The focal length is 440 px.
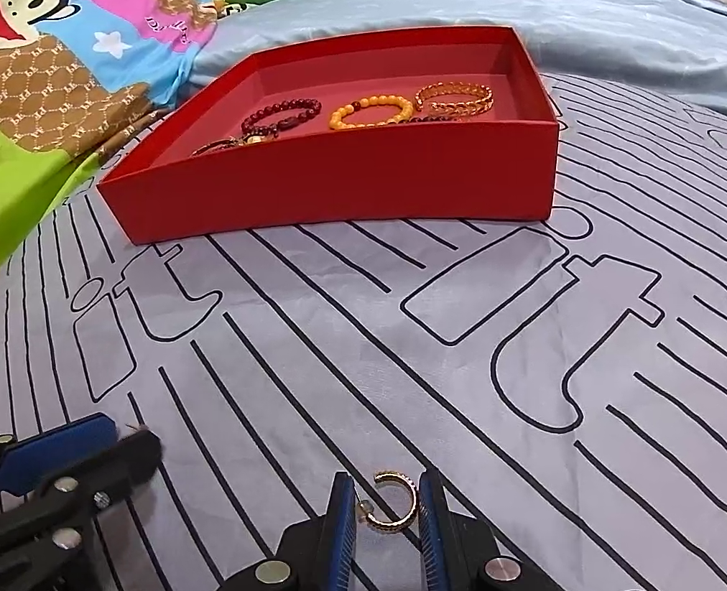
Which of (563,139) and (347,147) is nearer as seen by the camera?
(347,147)

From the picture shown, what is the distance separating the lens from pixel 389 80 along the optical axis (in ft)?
1.228

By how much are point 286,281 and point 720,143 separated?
1.073ft

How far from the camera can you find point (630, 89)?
1.056 feet

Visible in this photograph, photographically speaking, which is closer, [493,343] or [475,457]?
[475,457]

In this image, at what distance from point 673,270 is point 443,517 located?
0.510 ft

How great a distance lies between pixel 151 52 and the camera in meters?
0.537

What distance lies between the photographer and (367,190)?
0.664 ft

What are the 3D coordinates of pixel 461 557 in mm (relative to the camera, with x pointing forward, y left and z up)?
(73, -19, -50)

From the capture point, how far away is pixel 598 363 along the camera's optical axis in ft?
0.457

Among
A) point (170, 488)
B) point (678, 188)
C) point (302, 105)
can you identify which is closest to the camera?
point (170, 488)

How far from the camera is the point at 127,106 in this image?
455 mm

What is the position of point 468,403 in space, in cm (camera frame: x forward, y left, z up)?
(13.9, -3.4, -3.5)

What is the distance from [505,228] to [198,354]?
146 millimetres

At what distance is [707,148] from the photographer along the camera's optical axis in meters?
0.241

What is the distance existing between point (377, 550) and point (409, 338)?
0.077 m

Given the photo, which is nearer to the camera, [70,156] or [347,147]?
[347,147]

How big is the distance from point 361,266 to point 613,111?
25.1 centimetres

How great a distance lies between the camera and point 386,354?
0.159m

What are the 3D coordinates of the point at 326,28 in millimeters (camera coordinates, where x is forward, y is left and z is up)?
(477, 49, 333)

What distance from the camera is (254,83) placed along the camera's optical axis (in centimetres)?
39.1

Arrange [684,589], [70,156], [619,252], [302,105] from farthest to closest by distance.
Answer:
[70,156], [302,105], [619,252], [684,589]

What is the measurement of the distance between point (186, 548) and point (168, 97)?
0.569 metres
